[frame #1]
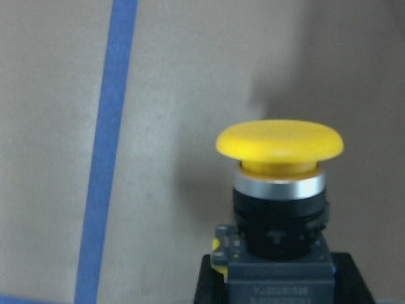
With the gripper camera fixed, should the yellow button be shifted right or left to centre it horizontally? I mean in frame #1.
left
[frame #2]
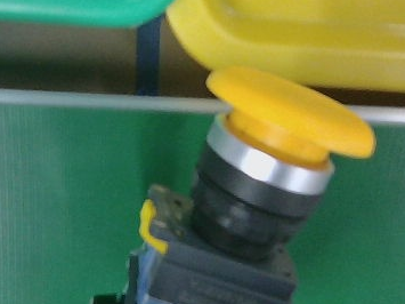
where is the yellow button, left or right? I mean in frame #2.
right
